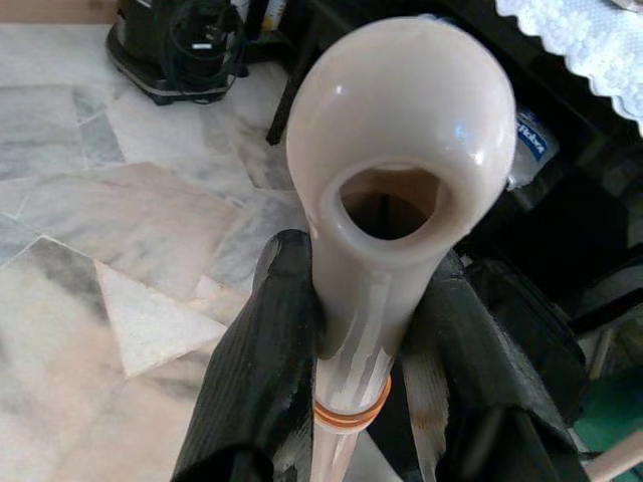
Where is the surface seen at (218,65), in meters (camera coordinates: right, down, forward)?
(-0.294, -0.484, 1.141)

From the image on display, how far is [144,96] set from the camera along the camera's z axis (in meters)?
1.159

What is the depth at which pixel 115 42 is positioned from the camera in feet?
3.685

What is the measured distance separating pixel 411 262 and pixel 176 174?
3.540ft

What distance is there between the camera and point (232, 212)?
1.063m

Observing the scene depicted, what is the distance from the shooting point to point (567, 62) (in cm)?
73.4

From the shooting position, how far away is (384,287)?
0.067 m

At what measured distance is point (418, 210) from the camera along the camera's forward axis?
6.7 centimetres

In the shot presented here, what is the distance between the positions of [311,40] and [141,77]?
0.476 metres

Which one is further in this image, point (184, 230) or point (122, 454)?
point (184, 230)

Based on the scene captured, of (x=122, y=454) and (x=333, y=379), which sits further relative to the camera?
(x=122, y=454)

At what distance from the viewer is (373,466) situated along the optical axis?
845 millimetres

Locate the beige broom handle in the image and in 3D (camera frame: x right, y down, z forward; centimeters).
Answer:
(388, 217), at (1.1, -0.4, 7.0)

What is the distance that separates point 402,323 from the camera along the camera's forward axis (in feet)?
0.256

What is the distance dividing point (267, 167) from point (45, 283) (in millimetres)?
634

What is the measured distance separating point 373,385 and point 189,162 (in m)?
1.091

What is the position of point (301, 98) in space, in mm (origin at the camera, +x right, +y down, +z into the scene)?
(-4, -23, 68)

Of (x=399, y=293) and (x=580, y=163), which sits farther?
(x=580, y=163)
